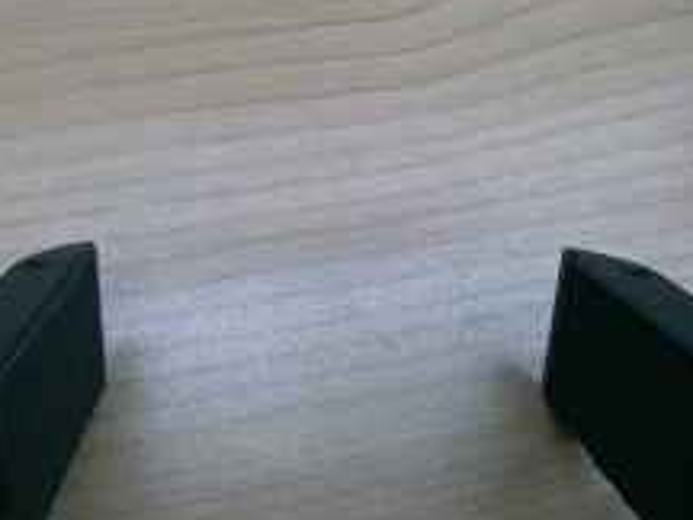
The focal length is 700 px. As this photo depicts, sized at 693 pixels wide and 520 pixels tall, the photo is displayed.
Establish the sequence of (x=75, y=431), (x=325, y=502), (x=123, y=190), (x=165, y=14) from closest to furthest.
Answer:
(x=75, y=431)
(x=325, y=502)
(x=123, y=190)
(x=165, y=14)

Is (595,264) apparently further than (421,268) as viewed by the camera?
No

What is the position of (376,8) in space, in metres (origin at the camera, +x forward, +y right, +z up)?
(0.153, 0.006, 0.055)

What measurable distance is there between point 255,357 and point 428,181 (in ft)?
0.155

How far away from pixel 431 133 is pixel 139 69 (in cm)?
6.0

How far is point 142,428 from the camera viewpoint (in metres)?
0.105

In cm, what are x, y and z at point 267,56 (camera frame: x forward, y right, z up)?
(14.3, -1.7, 4.2)

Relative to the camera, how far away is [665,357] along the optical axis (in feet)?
0.247

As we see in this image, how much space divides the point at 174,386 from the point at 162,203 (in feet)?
0.113

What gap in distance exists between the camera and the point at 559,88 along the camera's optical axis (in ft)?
0.484

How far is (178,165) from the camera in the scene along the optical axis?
0.128 metres

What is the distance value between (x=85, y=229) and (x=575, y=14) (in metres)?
0.114

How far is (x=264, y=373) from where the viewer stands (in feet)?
0.365

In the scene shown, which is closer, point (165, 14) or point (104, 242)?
point (104, 242)

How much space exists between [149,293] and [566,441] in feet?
0.232

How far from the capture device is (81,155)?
126mm

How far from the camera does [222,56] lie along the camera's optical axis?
0.464 ft

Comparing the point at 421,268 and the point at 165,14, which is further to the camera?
the point at 165,14

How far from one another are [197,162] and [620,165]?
8.1cm

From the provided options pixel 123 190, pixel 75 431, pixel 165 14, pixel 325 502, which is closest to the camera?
pixel 75 431

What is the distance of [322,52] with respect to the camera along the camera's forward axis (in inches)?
5.70

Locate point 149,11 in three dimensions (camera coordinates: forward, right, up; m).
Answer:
(0.145, -0.042, 0.053)

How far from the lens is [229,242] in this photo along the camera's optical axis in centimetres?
12.2
